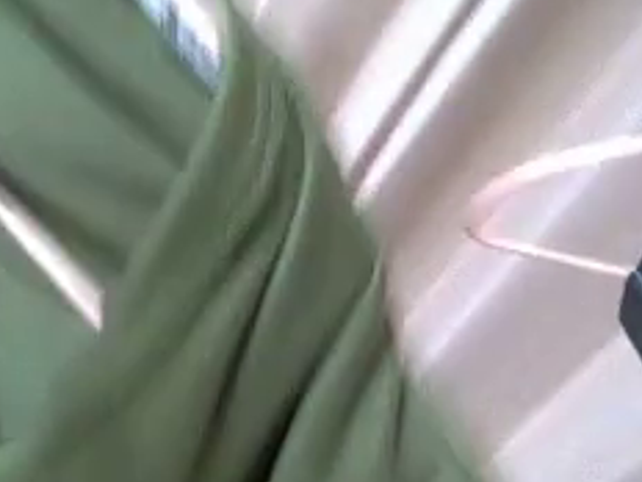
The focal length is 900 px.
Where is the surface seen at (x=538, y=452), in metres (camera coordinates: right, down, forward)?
(0.204, 0.202, 0.863)

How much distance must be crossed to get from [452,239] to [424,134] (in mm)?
103

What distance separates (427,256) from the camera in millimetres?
907

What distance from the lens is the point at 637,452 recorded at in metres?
0.787

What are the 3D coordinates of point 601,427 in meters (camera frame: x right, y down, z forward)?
(0.245, 0.166, 0.808)

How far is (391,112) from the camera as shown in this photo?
0.877 meters

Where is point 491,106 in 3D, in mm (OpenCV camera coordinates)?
(146, -115, 820)

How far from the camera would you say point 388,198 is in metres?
0.908

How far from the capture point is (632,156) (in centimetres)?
75.0

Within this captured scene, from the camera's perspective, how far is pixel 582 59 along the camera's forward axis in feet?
2.471

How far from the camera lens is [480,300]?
2.851 feet

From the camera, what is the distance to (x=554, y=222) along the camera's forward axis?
0.798 meters

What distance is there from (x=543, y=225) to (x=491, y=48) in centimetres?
15.8

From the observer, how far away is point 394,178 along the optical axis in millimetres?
899

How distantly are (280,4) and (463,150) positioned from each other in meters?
0.260
